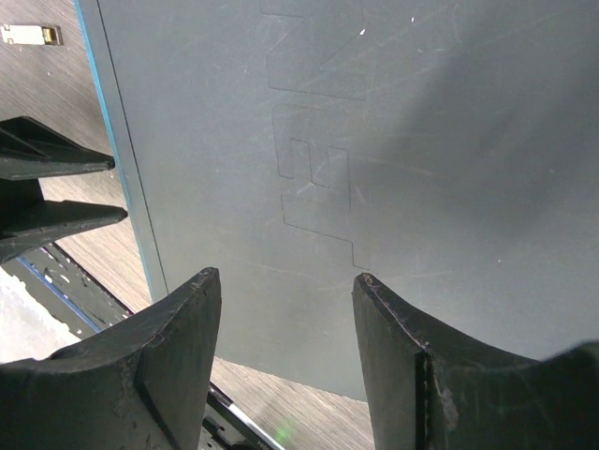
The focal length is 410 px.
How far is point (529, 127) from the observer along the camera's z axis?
151 millimetres

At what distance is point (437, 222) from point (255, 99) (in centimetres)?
10.4

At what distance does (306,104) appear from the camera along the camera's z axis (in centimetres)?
18.8

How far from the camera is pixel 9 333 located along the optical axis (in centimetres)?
54.4

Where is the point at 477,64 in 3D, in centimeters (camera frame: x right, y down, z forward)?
(6.6, -6.0, 15.1)

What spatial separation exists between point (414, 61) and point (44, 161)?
8.73 inches

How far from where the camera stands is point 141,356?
72mm

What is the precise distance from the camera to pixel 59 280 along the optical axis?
43.6cm

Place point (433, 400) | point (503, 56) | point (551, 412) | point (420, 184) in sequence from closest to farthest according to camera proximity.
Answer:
point (551, 412) → point (433, 400) → point (503, 56) → point (420, 184)

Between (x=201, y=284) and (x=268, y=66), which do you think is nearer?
(x=201, y=284)

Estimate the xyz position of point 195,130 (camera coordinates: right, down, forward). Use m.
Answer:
(-0.057, -0.052, 0.222)

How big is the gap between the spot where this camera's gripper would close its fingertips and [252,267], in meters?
0.10

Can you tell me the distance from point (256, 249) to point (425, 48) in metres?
0.13

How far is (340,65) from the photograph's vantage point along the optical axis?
0.570 feet

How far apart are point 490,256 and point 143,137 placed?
199 mm

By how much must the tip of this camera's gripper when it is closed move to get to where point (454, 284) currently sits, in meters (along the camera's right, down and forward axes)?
(0.077, 0.008, 0.039)

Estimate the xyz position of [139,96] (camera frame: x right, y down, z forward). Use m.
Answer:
(-0.092, -0.074, 0.231)

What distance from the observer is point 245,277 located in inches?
9.70

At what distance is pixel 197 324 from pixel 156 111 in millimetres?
159

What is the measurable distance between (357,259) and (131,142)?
0.508 ft

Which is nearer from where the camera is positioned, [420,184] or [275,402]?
[420,184]

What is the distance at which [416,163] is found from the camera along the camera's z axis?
175 millimetres

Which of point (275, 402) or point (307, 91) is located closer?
point (307, 91)

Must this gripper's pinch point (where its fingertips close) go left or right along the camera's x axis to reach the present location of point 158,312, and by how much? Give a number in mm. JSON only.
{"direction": "left", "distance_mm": 29}

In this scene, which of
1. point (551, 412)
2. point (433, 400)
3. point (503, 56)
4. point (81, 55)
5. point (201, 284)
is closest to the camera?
point (551, 412)

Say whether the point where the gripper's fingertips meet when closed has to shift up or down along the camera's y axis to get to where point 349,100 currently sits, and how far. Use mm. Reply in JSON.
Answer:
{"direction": "up", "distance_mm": 74}

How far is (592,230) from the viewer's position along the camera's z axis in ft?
0.51
